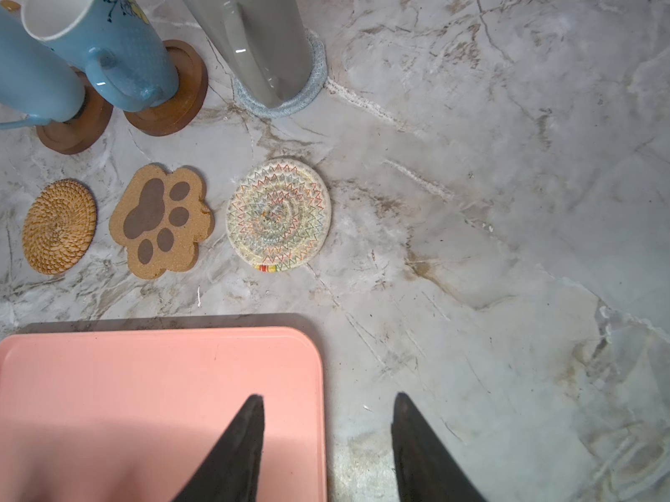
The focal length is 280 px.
Input: Give me the range from the camera to the back-corner brown wooden disc coaster located at <82, 131>.
(A) 33.1 cm
(B) 19.4 cm
(C) 56.6 cm
Output: A
Input: Give me the range from the camera to point <176, 30>.
(A) 34.1 cm
(B) 71.3 cm
Output: A
Input: Give me the range from the camera to point <170, 80>.
(A) 29.9 cm
(B) 19.3 cm
(C) 12.4 cm
(D) 8.0 cm
Output: A
Input: Give me the range from the camera to point <478, 428>.
(A) 21.7 cm
(B) 39.4 cm
Output: A
